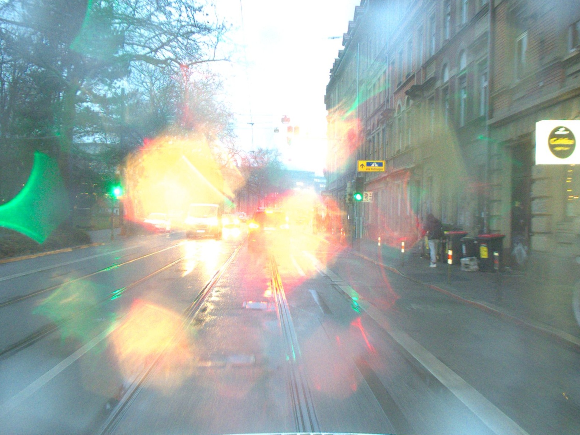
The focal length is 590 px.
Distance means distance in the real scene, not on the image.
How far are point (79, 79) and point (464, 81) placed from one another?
1512cm

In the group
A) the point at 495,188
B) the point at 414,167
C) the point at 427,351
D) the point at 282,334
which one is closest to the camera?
the point at 427,351

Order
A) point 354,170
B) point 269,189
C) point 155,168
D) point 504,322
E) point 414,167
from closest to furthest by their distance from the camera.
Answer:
point 504,322 → point 269,189 → point 414,167 → point 354,170 → point 155,168

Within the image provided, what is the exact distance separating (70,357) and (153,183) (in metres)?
66.2

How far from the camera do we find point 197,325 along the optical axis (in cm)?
818

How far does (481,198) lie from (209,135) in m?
31.0

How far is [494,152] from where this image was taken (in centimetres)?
1804

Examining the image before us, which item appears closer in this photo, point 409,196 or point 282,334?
point 282,334

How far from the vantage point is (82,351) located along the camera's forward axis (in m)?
6.52

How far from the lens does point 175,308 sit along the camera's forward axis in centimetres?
962

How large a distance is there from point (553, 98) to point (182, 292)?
9.85 meters

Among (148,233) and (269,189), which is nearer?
(269,189)

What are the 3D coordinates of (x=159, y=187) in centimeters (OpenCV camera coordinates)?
(-1566, -342, 7085)

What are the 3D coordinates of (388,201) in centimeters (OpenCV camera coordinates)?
(565, -89, 3389)

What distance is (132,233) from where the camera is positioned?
38.2m

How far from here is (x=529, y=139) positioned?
16.2 metres

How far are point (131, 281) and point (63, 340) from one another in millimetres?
6053

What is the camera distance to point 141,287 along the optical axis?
11.8m

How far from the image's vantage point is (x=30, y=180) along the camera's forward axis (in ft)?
162

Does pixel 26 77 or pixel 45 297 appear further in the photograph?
pixel 26 77

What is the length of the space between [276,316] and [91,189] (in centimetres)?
4563

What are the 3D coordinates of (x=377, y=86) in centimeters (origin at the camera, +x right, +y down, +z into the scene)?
(558, -793, 3767)

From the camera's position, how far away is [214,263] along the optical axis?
18126mm
